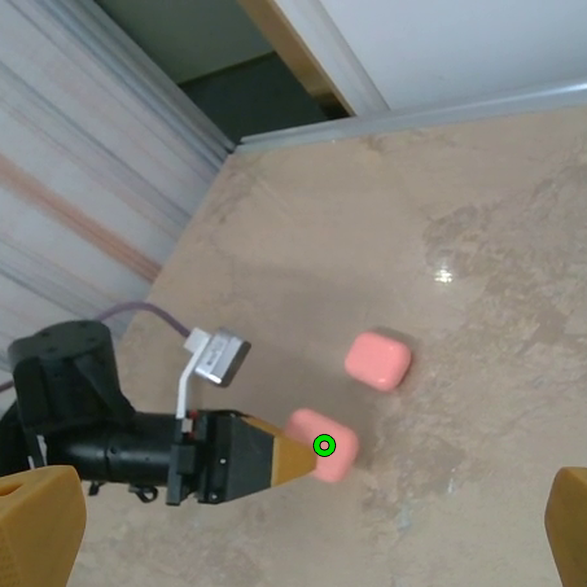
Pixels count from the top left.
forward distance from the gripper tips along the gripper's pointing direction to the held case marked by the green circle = 0.233 m
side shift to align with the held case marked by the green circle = 0.007 m to the right
